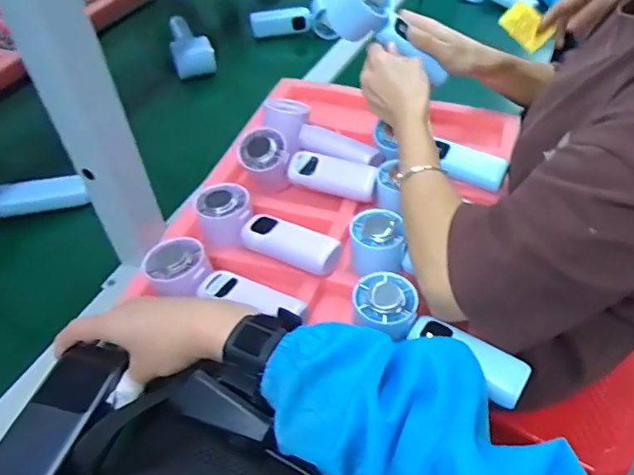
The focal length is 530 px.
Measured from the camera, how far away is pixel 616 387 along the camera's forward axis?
2.326ft

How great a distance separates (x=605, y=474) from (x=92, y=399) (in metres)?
0.618

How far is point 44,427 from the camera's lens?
1.321 ft

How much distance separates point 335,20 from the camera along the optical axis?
0.587m

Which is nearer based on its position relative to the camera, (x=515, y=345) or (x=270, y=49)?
(x=515, y=345)

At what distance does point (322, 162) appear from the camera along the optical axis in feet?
1.910

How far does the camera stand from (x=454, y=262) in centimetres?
40.8

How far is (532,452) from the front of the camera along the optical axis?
0.979 feet

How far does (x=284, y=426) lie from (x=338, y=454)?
0.040 metres

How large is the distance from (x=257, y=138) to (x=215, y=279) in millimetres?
187

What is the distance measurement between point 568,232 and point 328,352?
193 millimetres

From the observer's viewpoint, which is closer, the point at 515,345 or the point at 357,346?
the point at 357,346

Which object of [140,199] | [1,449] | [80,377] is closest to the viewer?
[1,449]

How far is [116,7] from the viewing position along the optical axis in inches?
40.32

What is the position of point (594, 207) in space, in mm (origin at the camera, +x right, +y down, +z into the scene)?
(201, -21, 362)

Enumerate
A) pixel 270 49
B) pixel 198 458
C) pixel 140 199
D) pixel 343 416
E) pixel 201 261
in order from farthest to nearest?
pixel 270 49 > pixel 140 199 > pixel 201 261 > pixel 198 458 > pixel 343 416

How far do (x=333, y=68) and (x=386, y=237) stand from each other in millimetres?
461

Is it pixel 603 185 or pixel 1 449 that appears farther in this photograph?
pixel 1 449

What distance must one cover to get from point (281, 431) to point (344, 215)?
0.918 ft

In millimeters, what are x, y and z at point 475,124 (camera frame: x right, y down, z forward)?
(216, -152, 700)

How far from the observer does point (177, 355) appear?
1.325 feet

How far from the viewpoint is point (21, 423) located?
1.333 ft

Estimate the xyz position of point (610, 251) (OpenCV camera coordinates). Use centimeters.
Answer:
(22.2, 1.0, 37.7)
